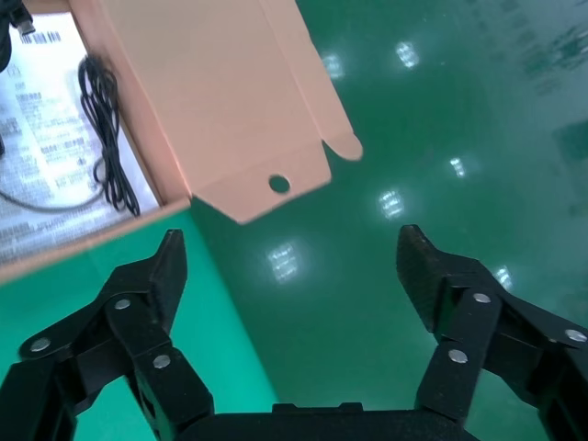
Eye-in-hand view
Out of pixel column 272, row 93 and pixel column 23, row 294, the one further from the camera is pixel column 272, row 93.
Comparing pixel column 209, row 363 with pixel column 528, row 311, the nearer to the camera is pixel column 528, row 311.
Relative to the camera, pixel column 16, row 389 sits at a depth of 3.0 in.
Between pixel column 162, row 87 and pixel column 285, row 66, the one closer to the camera is pixel column 162, row 87.
The distance of pixel column 23, row 294 from pixel column 272, row 93 is about 11.8 in.
